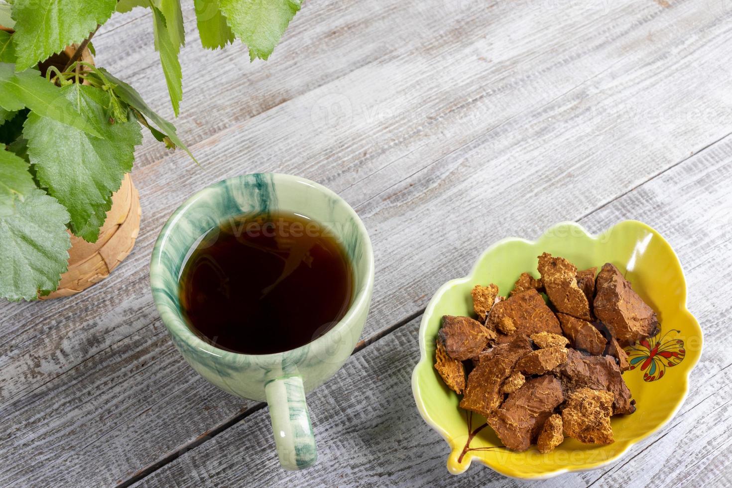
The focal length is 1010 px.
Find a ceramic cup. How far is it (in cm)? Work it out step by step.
Location: (277, 366)
Endpoints: (242, 176), (299, 467)
Size in pixels = √((299 - 242)² + (467 - 176)²) = 297 px
Real size ≈ 12.3 cm
Depth = focal length · real size / size in pixels = 1010 · 12.3 / 297 = 41.8 cm
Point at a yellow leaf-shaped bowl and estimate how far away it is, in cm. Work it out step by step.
Location: (645, 356)
Endpoints: (432, 427), (682, 279)
Size in pixels = √((682 - 432)² + (427 - 279)²) = 291 px
Real size ≈ 13.4 cm
Depth = focal length · real size / size in pixels = 1010 · 13.4 / 291 = 46.5 cm
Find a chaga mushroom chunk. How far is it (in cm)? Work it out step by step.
Location: (622, 308)
Endpoints: (599, 272), (642, 338)
Size in pixels = √((642 - 599)² + (338 - 272)²) = 79 px
Real size ≈ 3.6 cm
Depth = focal length · real size / size in pixels = 1010 · 3.6 / 79 = 46.0 cm
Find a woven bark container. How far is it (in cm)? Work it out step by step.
Location: (105, 246)
Endpoints: (57, 297), (138, 194)
Size in pixels = √((138 - 57)² + (297 - 194)²) = 131 px
Real size ≈ 6.4 cm
Depth = focal length · real size / size in pixels = 1010 · 6.4 / 131 = 49.3 cm
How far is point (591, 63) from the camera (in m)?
0.596
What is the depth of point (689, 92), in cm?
58.5
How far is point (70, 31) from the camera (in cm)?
36.4
